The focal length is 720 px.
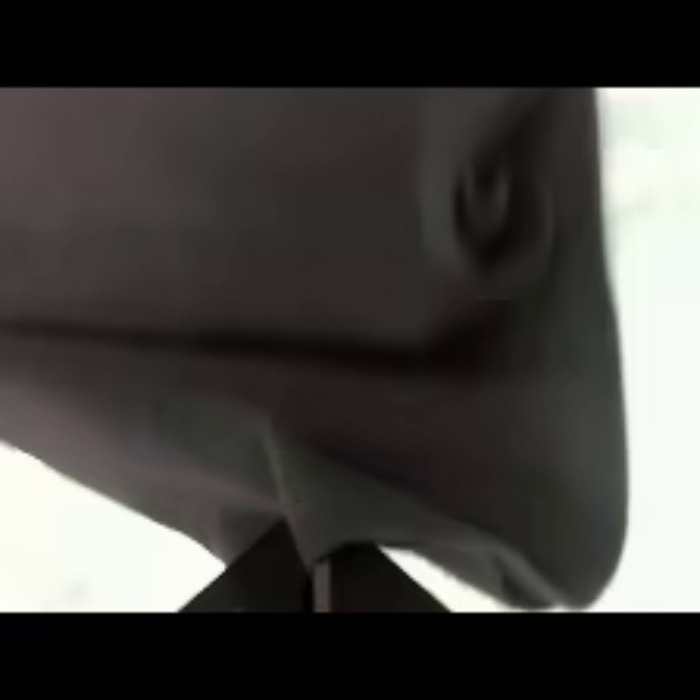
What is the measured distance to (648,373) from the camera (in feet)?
0.63

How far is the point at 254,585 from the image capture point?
0.464 feet

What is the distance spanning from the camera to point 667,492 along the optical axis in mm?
203

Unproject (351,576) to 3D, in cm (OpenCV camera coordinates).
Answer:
(1.0, 3.9, 14.7)

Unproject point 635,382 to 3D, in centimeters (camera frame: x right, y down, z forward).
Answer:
(9.0, -0.2, 19.5)

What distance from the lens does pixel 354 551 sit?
0.526 feet

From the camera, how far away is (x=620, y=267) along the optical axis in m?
0.18

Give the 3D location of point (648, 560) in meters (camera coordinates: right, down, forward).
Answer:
(0.104, 0.052, 0.218)

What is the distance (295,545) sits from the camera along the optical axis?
16.6cm

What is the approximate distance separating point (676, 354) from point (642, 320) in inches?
0.48

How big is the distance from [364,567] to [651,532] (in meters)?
0.11

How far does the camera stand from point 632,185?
171mm

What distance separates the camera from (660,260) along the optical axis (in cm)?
17.5

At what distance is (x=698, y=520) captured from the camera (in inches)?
7.92
